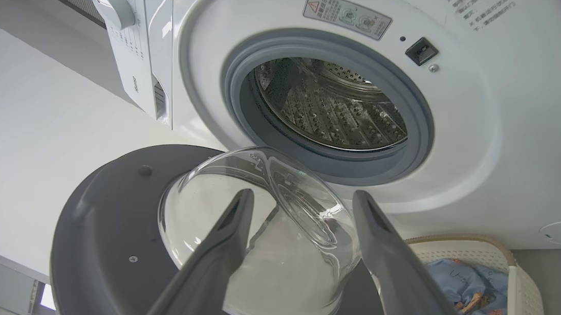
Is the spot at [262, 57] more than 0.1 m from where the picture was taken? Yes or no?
Yes
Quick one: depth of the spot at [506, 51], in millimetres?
It's roughly 176 mm from the lens.
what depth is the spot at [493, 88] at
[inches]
I'd say 8.2 in.
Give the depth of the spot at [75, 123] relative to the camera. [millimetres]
It's 1364 mm away.
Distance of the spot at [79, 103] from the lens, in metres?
1.385 m.
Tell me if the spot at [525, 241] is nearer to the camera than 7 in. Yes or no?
No
